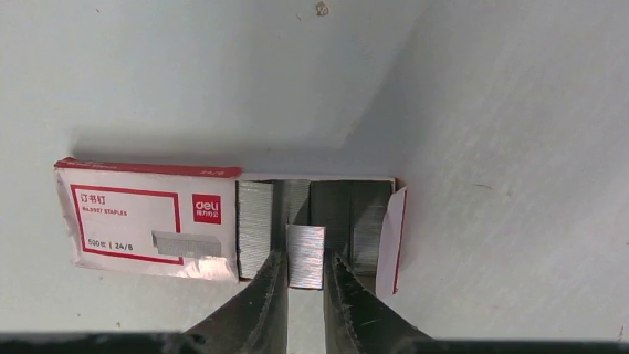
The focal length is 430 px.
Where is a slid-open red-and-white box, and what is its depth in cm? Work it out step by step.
Pixel: (139, 218)
Endpoints: (221, 279), (231, 167)
Apparent span = sqrt((231 - 221)^2 + (279 - 167)^2) = 112 px
True span ≈ 4.0 cm
Depth = focal length * true span / apparent span = 430 * 4.0 / 112 = 15.4 cm
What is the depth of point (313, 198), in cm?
14.4
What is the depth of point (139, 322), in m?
0.183
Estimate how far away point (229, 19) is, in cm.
13.6
